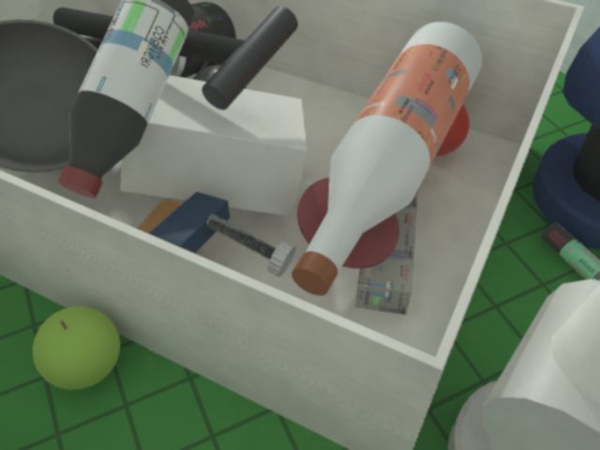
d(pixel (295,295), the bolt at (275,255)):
0.079 m.
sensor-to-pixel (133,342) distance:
0.512 m.
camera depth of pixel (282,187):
0.539 m.
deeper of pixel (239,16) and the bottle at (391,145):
Pixel (239,16).
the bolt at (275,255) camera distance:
0.472 m.
